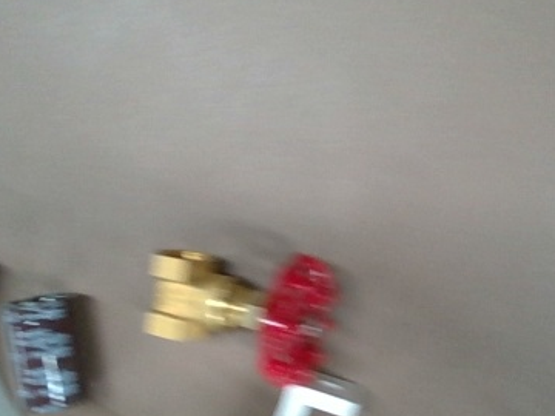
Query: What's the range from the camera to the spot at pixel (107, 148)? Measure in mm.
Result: roughly 262 mm
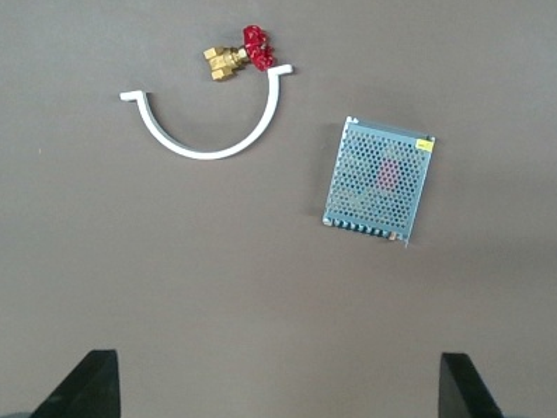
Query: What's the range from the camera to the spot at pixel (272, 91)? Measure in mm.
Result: roughly 608 mm
